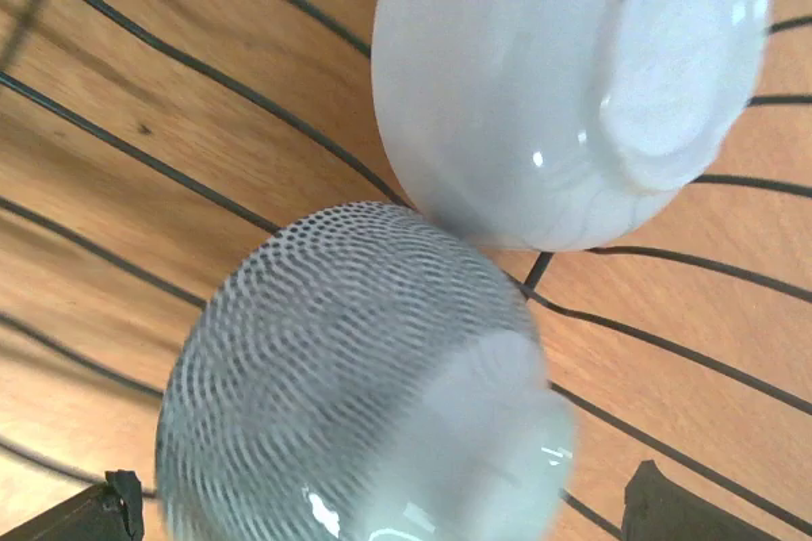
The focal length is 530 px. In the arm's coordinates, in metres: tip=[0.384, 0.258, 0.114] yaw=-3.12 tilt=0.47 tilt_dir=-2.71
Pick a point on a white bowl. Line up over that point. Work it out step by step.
White bowl: at (546, 122)
Spot straight below the gripper: (370, 497)
Error right in the picture ≈ 0.056 m
Error up in the picture ≈ 0.070 m
Picture right, in the arm's axes = (cos(yaw), sin(yaw)) = (cos(-3.12), sin(-3.12)) = (-1.000, -0.022)
Picture up, in the arm's axes = (-sin(yaw), cos(yaw)) = (0.022, -1.000)
Move = error right × picture right + error up × picture up = 0.056 × (-1.000, -0.022) + 0.070 × (0.022, -1.000) = (-0.054, -0.071) m
Goal = tip + move = (0.384, 0.258) + (-0.054, -0.071) = (0.330, 0.187) m
Length of the move = √((-0.054)² + (-0.071)²) = 0.089 m
Lined up to begin with (within 0.02 m)? 0.089 ≥ 0.02, so no
